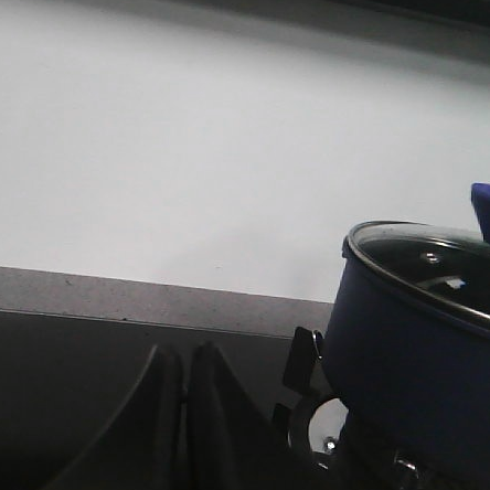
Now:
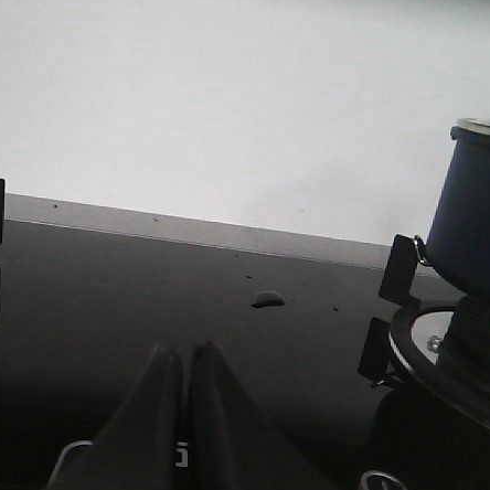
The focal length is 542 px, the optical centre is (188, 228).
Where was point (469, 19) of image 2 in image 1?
[374, 87]
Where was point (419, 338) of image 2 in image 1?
[316, 438]
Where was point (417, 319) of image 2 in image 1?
[317, 410]
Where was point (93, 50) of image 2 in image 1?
out of view
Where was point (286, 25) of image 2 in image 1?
[197, 91]
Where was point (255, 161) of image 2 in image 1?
[170, 222]
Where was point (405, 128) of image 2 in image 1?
[315, 189]
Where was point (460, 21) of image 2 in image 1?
[366, 89]
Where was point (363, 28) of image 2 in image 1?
[273, 94]
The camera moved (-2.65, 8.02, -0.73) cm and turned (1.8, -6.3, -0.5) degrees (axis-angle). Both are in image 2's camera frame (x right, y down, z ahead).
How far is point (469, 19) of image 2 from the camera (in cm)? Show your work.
Same point in image 1: (374, 87)
Lens distortion: small
Without the rotation = (374, 87) rotated by (-1.8, 6.3, 0.5) degrees = (443, 101)
Shift in y = 101 - 19 = 82 px
Pixels from centre = 101 - 228 = -127 px
Depth = (focal length * move down - pixels from centre * move ahead) / shift = (542 * 8.02 - (-127) * (-0.73)) / 82 = (4346.84 - 92.71) / 82 = 4254.13 / 82 = 51.9 cm
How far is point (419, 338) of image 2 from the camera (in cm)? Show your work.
Same point in image 1: (316, 438)
Lens distortion: small
Without the rotation = (316, 438) rotated by (-1.8, 6.3, 0.5) degrees = (381, 467)
Shift in y = 467 - 338 = 129 px
Pixels from centre = 467 - 228 = 239 px
Depth = (focal length * move down - pixels from centre * move ahead) / shift = (542 * 8.02 - 239 * (-0.73)) / 129 = (4346.84 - (-174.47)) / 129 = 4521.31 / 129 = 35.0 cm
